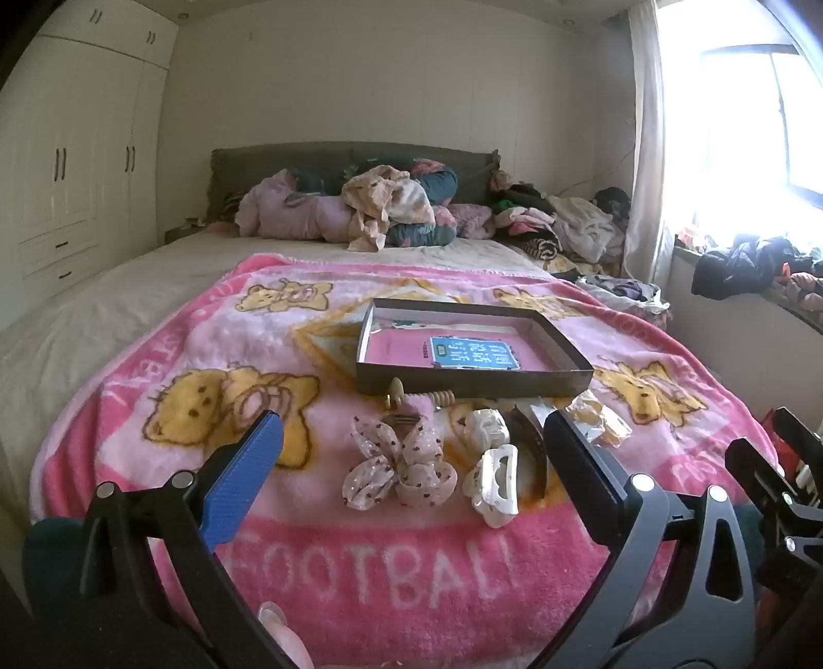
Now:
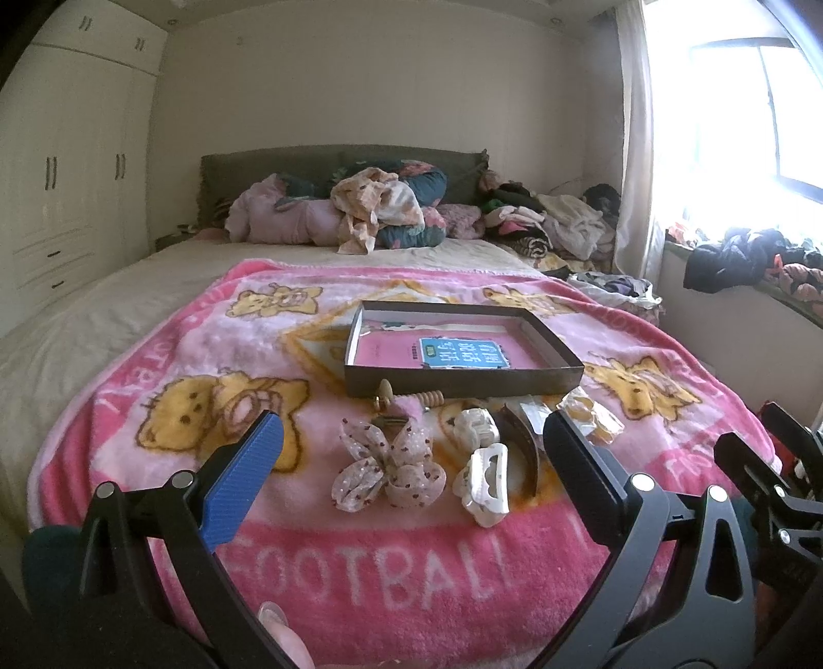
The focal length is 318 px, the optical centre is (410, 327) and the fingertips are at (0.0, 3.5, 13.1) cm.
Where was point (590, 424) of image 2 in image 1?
[598, 428]
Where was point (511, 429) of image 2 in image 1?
[521, 430]
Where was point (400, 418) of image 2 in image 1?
[411, 417]
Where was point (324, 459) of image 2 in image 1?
[334, 457]
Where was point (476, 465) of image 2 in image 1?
[486, 466]
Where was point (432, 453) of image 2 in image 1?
[443, 452]
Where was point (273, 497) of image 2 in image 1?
[281, 493]
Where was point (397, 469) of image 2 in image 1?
[408, 468]
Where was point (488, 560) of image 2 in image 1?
[496, 560]
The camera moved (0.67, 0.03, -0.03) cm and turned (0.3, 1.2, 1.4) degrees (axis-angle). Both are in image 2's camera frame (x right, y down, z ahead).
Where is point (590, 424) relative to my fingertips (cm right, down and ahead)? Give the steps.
Match in image 1: (598, 428)
Lens distortion: too large to triangulate
Depth: about 29.2 cm
Right of the camera: about 19.5 cm
Down from the camera: about 10.5 cm
From the fingertips = (right, down, depth) - fingertips = (19.5, 10.5, 29.2) - (0.0, 3.5, 13.1) = (19.5, 7.0, 16.1) cm
Would closing now pinch that exact spot? no
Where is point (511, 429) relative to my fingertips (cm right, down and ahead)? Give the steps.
Match in image 1: (521, 430)
Lens distortion: small
Corrected for the turn = (521, 430) rotated by (-0.3, -1.2, -1.4) degrees = (516, 428)
Disparity in x = 516 - 511 = 5 px, too small to triangulate
Depth: about 28.6 cm
Right of the camera: about 9.8 cm
Down from the camera: about 9.9 cm
From the fingertips = (right, down, depth) - fingertips = (9.8, 9.9, 28.6) - (0.0, 3.5, 13.1) = (9.8, 6.4, 15.5) cm
Would closing now pinch that exact spot? no
